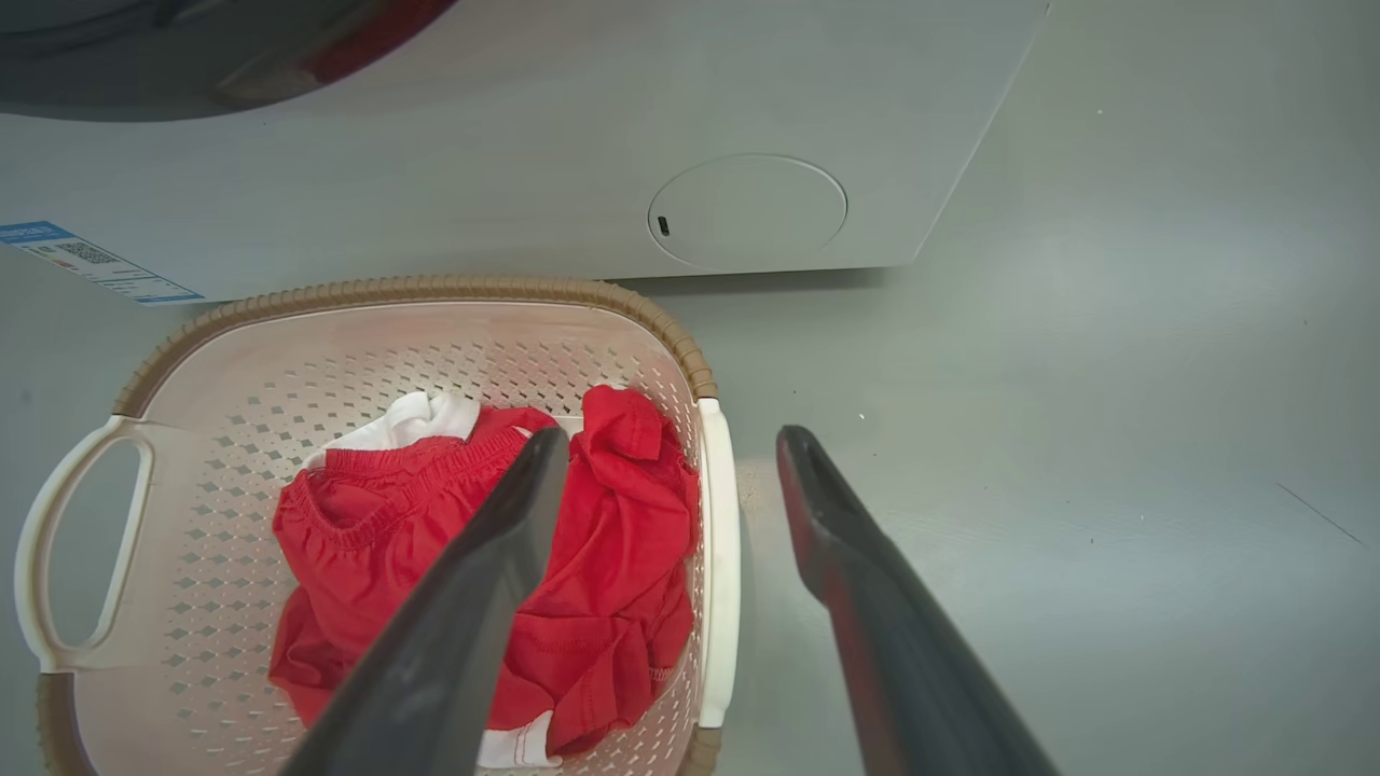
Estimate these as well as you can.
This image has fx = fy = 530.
(1) How far away from the viewer does the round cover sit?
Solution: approx. 29.1 centimetres
(2) Do you know how wide the round cover is?
Solution: approx. 11.0 centimetres
